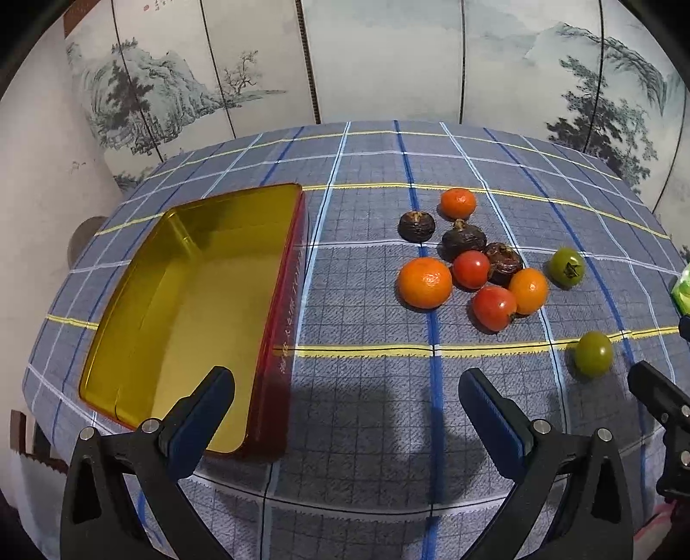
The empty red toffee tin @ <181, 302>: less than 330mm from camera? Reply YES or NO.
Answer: YES
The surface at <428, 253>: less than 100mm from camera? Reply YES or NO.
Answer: NO
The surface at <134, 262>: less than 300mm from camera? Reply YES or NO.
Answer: YES
